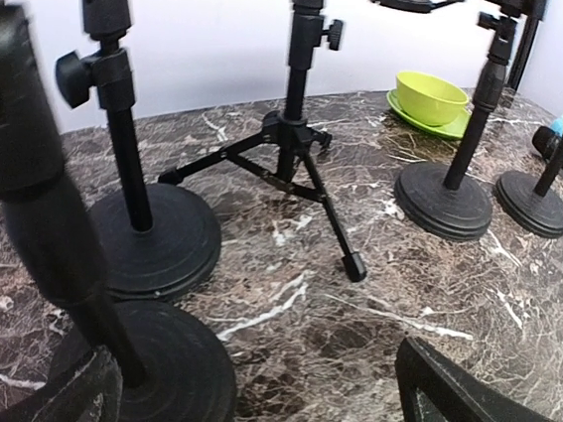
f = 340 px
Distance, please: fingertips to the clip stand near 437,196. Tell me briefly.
Looks like 10.3 inches.

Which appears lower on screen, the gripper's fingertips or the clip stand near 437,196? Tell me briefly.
The gripper's fingertips are lower in the picture.

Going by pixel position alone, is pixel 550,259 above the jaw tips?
Yes.

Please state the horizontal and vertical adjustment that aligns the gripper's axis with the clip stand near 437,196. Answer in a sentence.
Move 6.7 inches to the right and 1.5 inches down.

